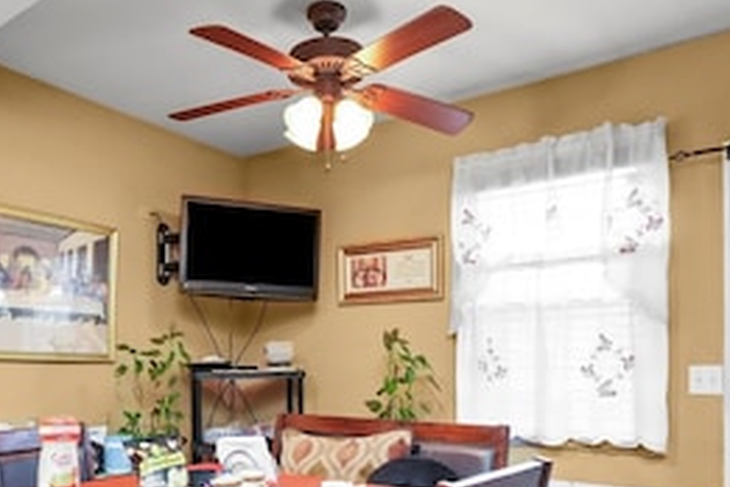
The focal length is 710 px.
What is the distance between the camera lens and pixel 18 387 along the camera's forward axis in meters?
3.00

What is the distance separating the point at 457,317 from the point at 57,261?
6.31 feet

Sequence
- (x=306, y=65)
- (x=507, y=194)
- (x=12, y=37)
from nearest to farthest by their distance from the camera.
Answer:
1. (x=306, y=65)
2. (x=12, y=37)
3. (x=507, y=194)

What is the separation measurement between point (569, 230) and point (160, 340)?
210 cm

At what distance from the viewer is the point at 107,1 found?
2.70 metres

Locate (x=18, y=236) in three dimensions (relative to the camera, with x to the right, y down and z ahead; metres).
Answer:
(-1.57, -0.02, 3.10)

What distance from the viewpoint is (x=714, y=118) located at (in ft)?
10.1

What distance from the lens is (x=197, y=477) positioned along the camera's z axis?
2.11m

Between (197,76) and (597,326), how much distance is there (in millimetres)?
2104

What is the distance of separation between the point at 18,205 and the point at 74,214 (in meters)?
0.30

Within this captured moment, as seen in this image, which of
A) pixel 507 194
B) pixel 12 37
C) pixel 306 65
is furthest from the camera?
pixel 507 194

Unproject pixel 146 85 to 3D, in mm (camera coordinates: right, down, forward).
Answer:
(-1047, -712, 3423)

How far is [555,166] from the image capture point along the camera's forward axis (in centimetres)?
332

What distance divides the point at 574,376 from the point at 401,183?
1.35 metres

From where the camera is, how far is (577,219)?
326 cm

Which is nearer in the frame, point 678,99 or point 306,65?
point 306,65

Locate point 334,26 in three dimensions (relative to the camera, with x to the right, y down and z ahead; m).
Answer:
(-0.13, -0.74, 2.69)

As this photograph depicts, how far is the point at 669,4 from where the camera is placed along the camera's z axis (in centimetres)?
290

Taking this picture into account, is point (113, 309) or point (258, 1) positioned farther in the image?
point (113, 309)

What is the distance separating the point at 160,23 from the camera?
2878 mm

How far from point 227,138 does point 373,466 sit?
218 centimetres

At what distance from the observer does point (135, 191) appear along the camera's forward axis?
373 centimetres
